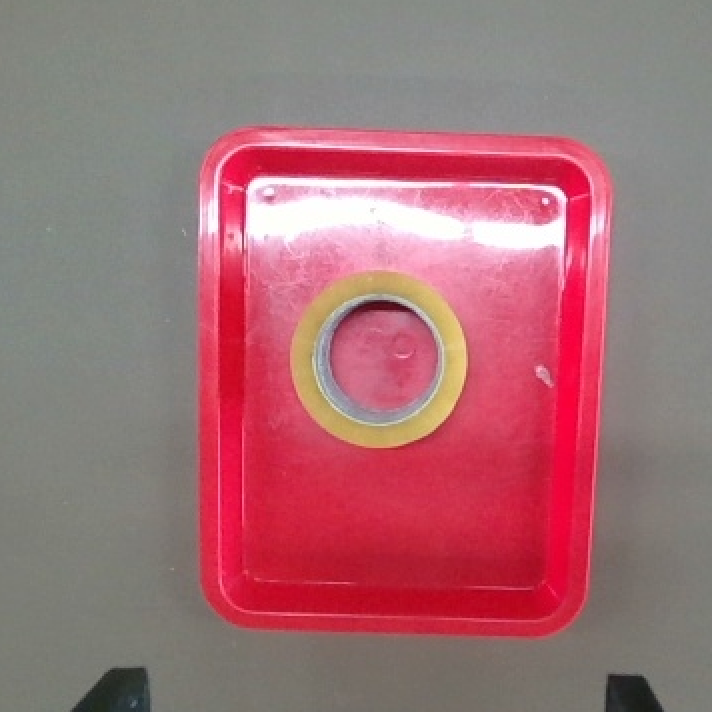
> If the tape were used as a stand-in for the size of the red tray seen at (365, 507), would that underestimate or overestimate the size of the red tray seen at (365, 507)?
underestimate
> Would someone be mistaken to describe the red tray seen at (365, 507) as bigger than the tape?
no
